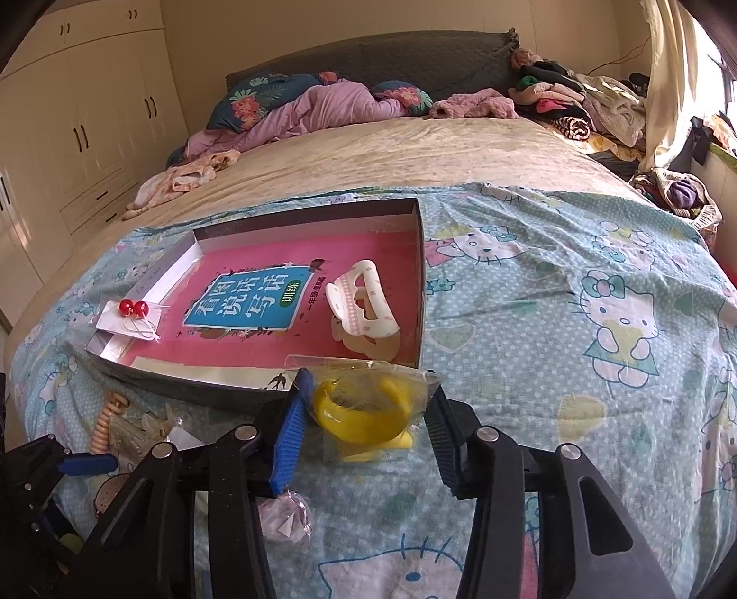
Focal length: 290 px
- The spot at pixel <373, 548> is it farther from camera than the spot at pixel <240, 76>?
- no
- What's the depth of the spot at pixel <477, 129> in this frame? (Unit: millimeters)
- From the lens, the spot at pixel <477, 129> is about 838 mm away.
- Which one is closer to the lens, the spot at pixel <229, 84> or the spot at pixel <333, 407>, in this image?
- Between the spot at pixel <333, 407> and the spot at pixel <229, 84>, the nearer to the camera turns out to be the spot at pixel <333, 407>.
- How far is the spot at pixel <518, 441> from where the picture was taken? (Unit: millimeters)
- In camera coordinates, the spot at pixel <518, 441> has a depth of 124 mm.
- 100 mm — is the spot at pixel <138, 419> closer than that to the camera?
- no
